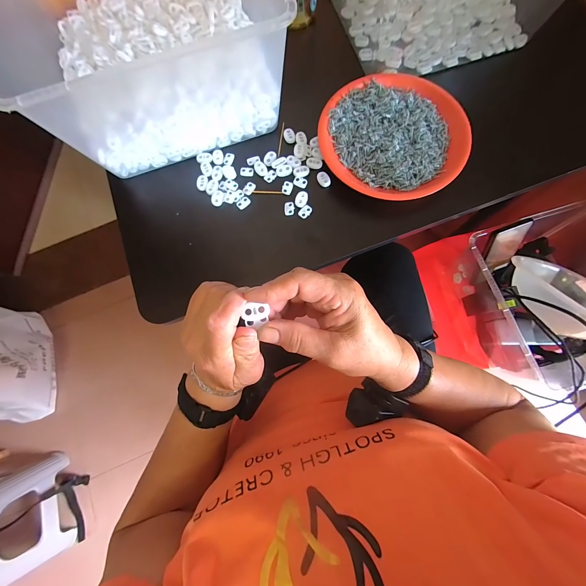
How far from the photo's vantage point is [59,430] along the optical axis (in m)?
1.054

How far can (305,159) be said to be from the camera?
14.65 inches

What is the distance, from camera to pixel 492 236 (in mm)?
494

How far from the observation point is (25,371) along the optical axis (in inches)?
34.11

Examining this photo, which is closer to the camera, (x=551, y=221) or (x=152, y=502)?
(x=152, y=502)

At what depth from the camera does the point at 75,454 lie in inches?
40.02

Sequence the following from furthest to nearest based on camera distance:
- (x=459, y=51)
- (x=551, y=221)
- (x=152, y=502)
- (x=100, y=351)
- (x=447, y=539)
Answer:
1. (x=100, y=351)
2. (x=551, y=221)
3. (x=459, y=51)
4. (x=152, y=502)
5. (x=447, y=539)

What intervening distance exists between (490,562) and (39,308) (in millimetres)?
1676

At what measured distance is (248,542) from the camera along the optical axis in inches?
7.10

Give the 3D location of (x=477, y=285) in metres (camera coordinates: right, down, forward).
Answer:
(0.419, -0.016, 0.600)

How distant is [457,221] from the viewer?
0.951 metres

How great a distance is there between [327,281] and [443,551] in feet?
0.570

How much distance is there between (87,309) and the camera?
1.153 m

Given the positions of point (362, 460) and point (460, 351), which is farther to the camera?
point (460, 351)

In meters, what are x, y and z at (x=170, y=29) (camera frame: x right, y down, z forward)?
(-0.152, -0.329, 0.329)

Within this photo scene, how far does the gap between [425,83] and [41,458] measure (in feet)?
5.467

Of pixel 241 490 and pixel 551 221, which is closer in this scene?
pixel 241 490

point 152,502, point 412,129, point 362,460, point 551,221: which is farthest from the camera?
point 551,221

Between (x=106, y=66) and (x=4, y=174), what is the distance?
1.270m

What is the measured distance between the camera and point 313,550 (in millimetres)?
164

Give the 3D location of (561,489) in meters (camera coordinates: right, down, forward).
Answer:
(0.173, 0.127, 0.171)

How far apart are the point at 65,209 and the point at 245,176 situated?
152.8 centimetres

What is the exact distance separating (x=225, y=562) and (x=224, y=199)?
36.4 cm
